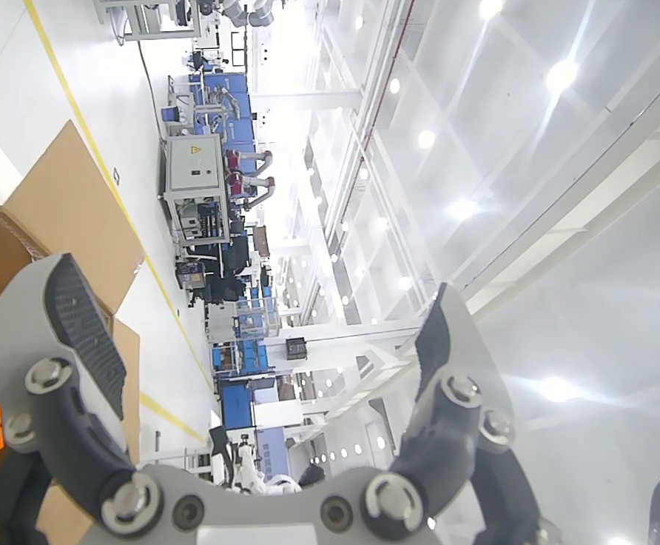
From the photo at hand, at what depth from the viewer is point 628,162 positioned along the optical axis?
2.640m

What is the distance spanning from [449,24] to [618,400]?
4591 millimetres

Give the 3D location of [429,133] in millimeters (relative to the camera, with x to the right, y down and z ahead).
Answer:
(1423, -1996, 5312)

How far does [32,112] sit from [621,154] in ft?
11.885

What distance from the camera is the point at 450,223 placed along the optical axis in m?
5.101

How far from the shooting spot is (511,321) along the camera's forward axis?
426.9 centimetres

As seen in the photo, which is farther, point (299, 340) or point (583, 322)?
point (299, 340)

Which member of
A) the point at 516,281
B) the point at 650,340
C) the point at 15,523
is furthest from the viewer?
the point at 516,281

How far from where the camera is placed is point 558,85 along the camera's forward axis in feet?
10.933

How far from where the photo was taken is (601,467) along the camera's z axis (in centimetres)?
330.5

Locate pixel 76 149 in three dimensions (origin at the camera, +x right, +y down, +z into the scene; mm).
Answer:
(-298, -147, 371)

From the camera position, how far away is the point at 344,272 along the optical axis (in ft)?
24.921

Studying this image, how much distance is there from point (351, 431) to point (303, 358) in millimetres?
2371

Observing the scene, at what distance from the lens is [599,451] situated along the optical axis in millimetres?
3321

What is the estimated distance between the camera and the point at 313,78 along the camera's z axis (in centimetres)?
713.1

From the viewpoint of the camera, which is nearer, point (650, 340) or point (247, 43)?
point (650, 340)

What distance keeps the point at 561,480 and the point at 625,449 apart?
2.813 feet

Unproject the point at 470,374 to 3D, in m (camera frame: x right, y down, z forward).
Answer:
(0.038, 0.028, 0.104)

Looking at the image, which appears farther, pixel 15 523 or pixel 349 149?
pixel 349 149

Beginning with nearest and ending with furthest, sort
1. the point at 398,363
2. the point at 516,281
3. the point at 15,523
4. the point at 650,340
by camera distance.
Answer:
the point at 15,523 < the point at 650,340 < the point at 516,281 < the point at 398,363

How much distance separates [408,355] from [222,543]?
6045mm

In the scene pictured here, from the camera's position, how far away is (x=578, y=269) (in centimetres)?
350.7

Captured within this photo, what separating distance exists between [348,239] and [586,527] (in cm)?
543.3
